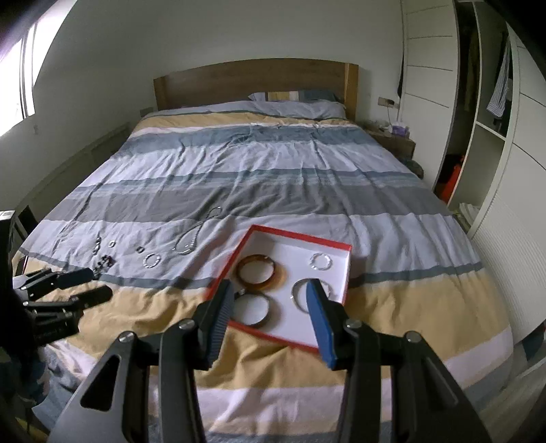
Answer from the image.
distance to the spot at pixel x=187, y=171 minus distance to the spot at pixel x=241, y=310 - 39.3 centimetres
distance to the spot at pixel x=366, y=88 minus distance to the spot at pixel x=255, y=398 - 123.0 centimetres
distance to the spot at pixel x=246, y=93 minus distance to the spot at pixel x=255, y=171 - 82.2 centimetres
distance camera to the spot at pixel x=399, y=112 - 151.0 centimetres
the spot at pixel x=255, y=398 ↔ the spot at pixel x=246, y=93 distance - 191.0 centimetres
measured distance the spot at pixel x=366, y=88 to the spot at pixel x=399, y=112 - 41.1 centimetres
